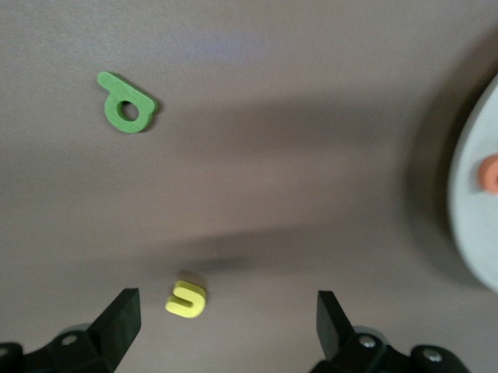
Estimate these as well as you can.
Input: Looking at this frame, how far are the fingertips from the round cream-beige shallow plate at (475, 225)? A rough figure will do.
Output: Something like 0.17 meters.
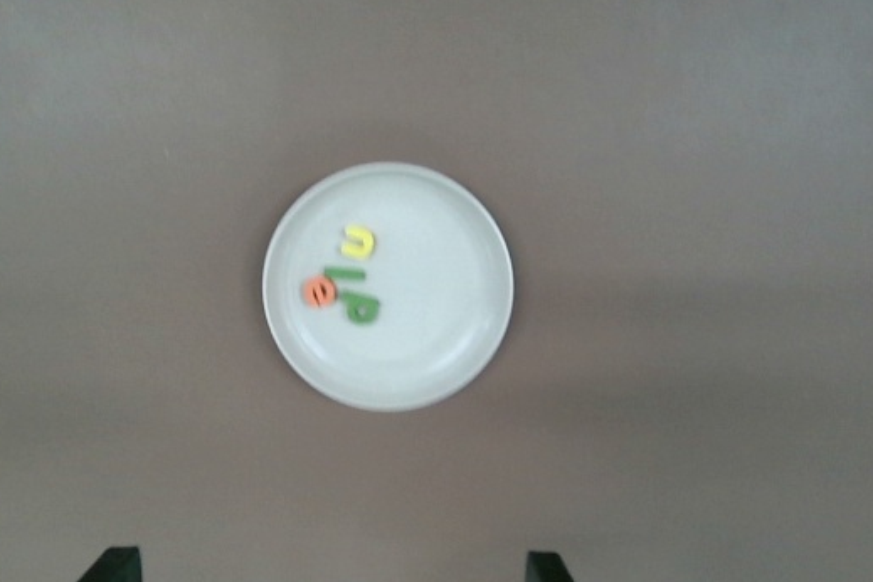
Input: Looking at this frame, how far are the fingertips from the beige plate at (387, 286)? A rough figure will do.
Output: Something like 0.39 meters.
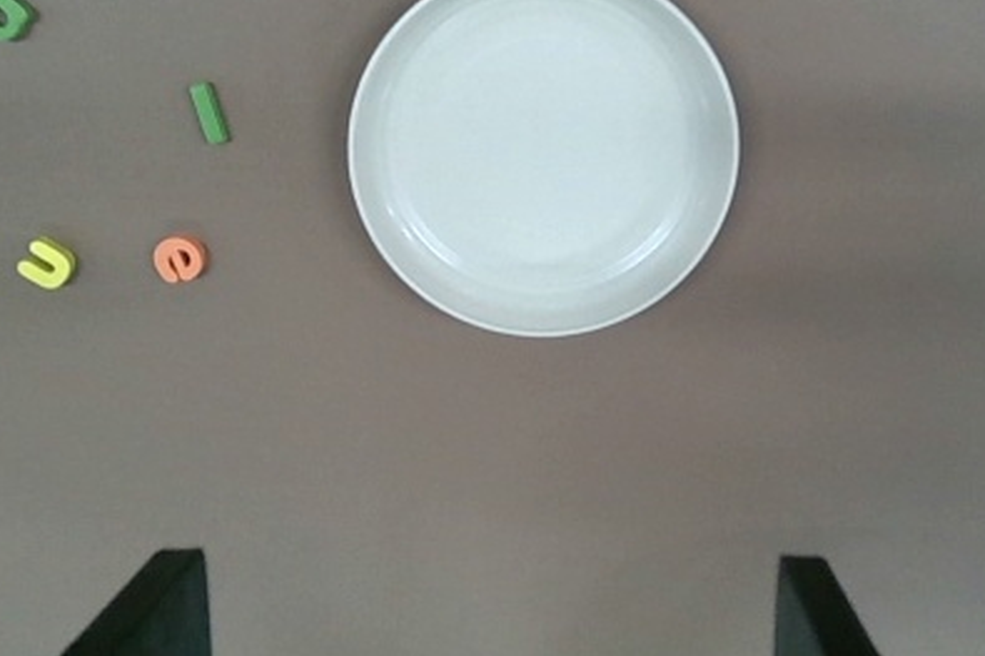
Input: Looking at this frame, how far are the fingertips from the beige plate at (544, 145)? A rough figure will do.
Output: Something like 0.36 meters.
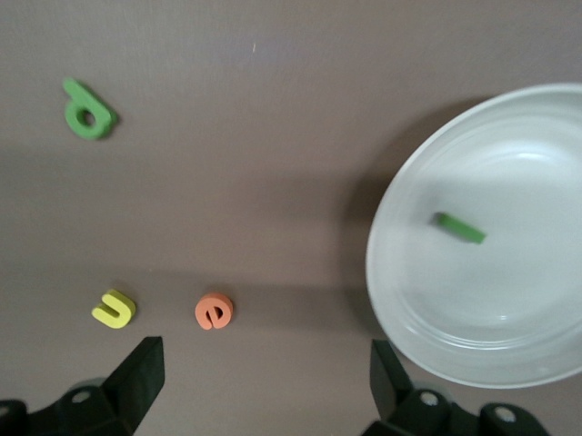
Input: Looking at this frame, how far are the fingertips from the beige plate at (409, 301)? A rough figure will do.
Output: Something like 0.12 meters.
